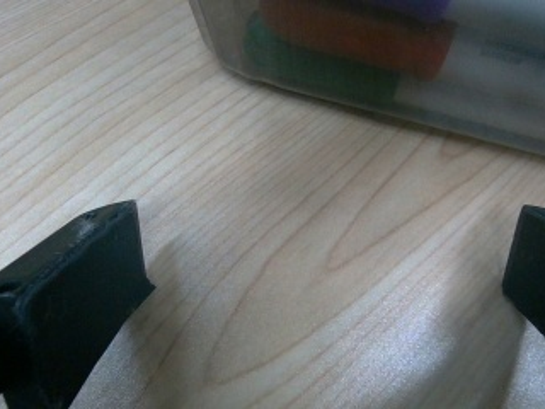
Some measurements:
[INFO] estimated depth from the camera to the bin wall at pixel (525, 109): 0.099 metres
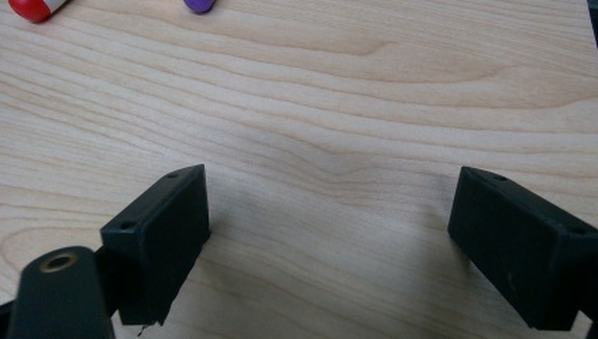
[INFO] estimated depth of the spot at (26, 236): 0.102 metres
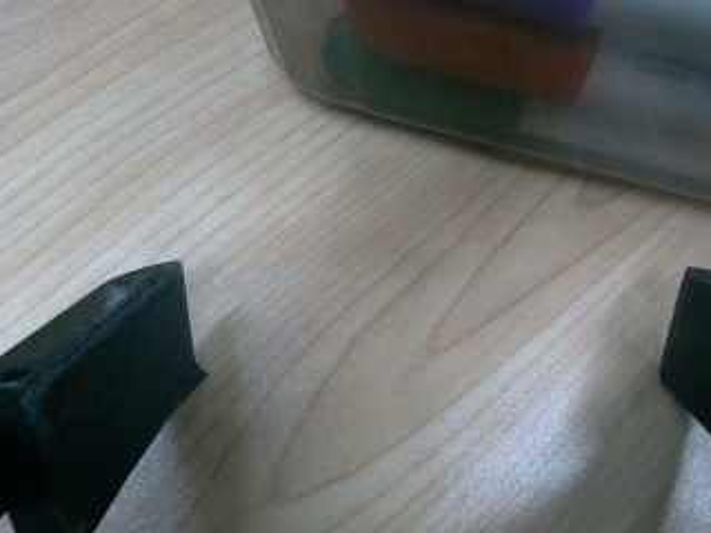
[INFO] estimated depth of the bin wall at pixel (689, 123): 0.094 metres
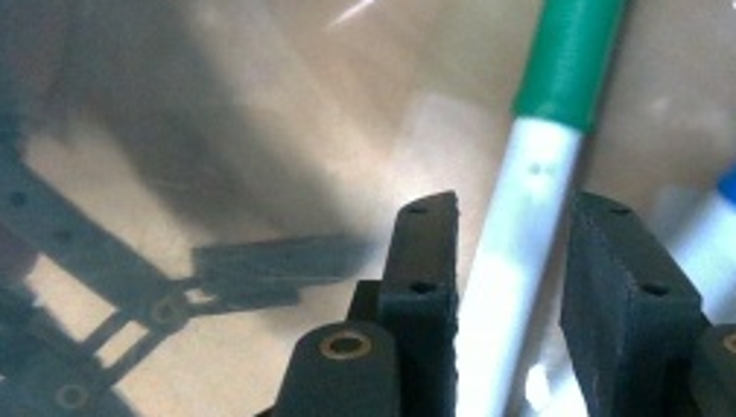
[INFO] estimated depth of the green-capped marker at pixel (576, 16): 0.122 metres
